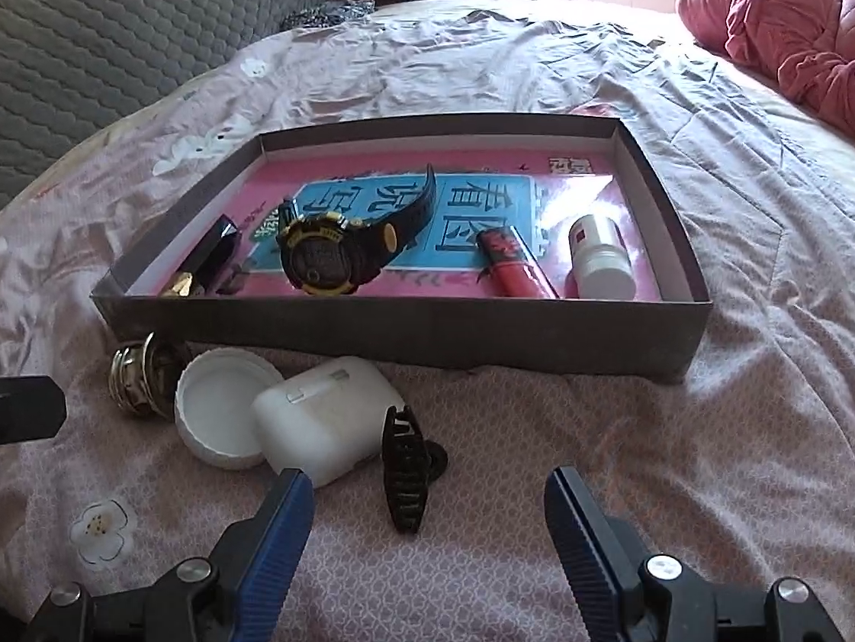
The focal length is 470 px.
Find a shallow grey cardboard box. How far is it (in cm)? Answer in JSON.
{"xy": [541, 335], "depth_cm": 17.4}
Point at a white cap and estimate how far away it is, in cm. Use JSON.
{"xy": [218, 387], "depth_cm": 17.8}
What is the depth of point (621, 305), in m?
0.157
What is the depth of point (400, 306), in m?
0.174
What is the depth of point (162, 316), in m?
0.204
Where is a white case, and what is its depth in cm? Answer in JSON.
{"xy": [320, 421], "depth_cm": 16.4}
